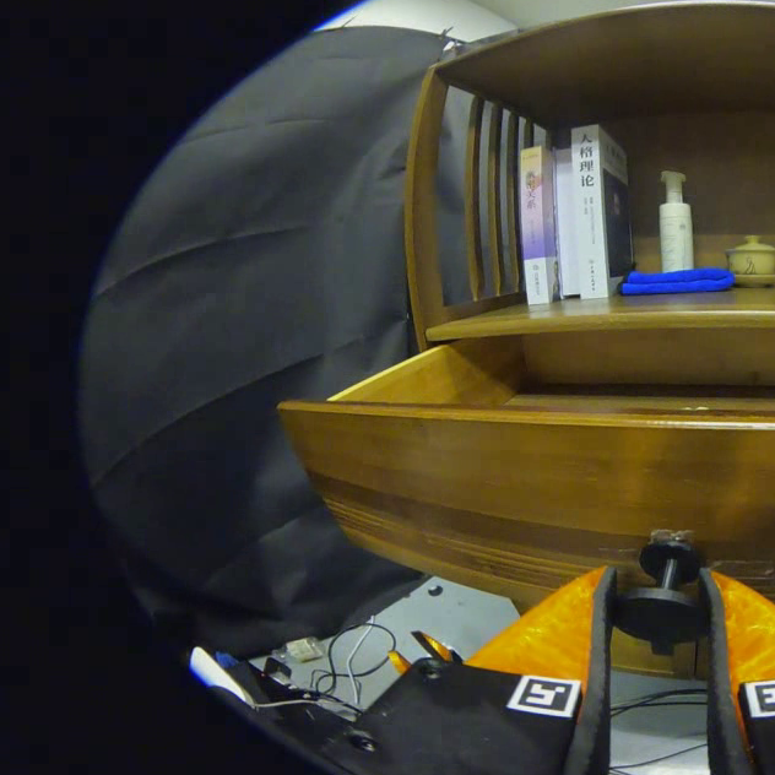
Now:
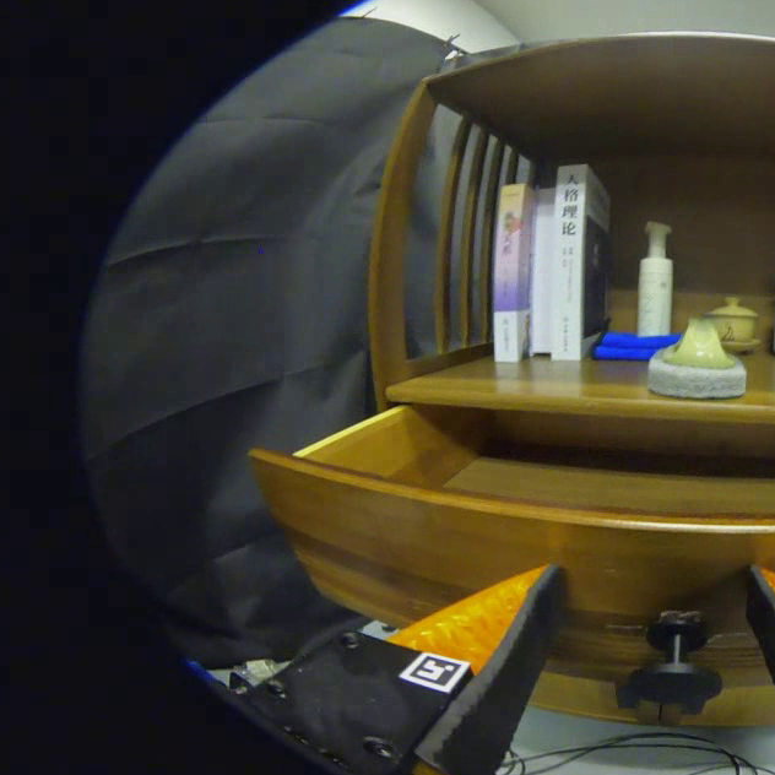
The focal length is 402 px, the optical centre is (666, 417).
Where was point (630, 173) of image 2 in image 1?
[643, 132]
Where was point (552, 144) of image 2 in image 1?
[564, 112]
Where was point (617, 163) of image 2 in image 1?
[628, 123]
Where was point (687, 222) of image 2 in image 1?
[703, 174]
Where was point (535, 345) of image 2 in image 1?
[564, 288]
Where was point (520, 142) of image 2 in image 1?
[533, 113]
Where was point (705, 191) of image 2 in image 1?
[717, 143]
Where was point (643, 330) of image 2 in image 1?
[667, 268]
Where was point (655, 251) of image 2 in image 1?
[672, 197]
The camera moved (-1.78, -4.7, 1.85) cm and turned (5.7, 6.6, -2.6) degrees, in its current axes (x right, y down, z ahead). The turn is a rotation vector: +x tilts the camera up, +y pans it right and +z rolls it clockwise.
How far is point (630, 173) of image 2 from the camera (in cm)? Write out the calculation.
Same point in image 1: (643, 132)
Lens distortion: too large to triangulate
Depth ≈ 52.4 cm
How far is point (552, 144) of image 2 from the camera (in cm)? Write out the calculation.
Same point in image 1: (564, 112)
Lens distortion: too large to triangulate
Depth ≈ 44.9 cm
